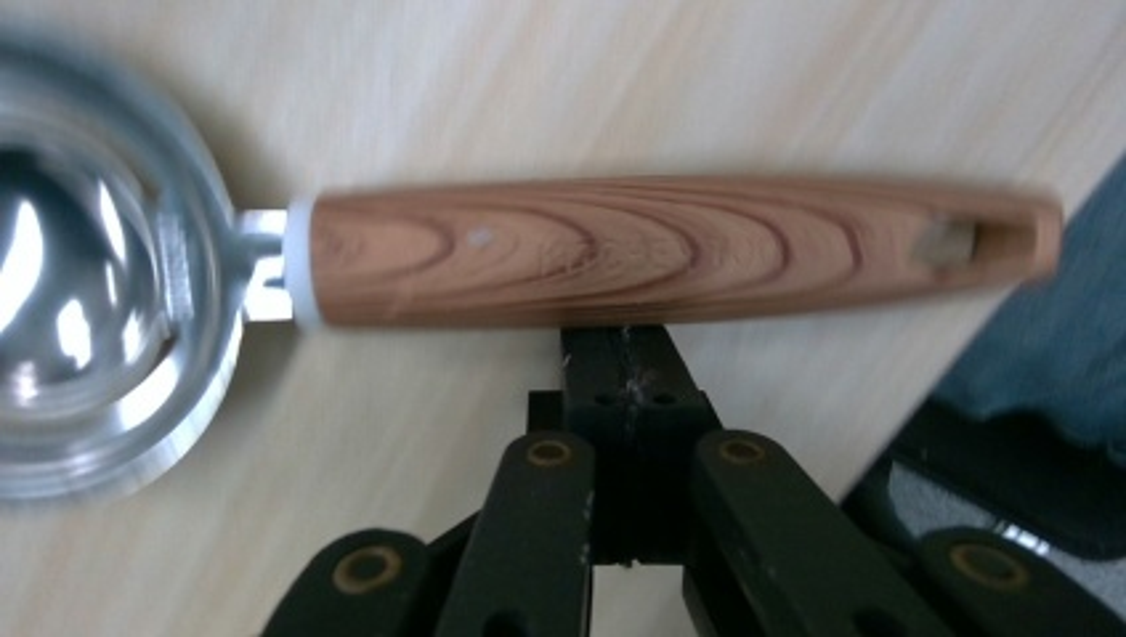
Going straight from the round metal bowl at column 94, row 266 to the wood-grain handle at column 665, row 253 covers 0.116 metres.
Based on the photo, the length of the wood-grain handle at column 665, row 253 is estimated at 0.176 metres.
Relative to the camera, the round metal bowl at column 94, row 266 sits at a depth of 0.116 metres.
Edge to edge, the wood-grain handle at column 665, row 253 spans 0.031 metres.
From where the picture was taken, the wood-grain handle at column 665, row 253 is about 0.118 metres away.
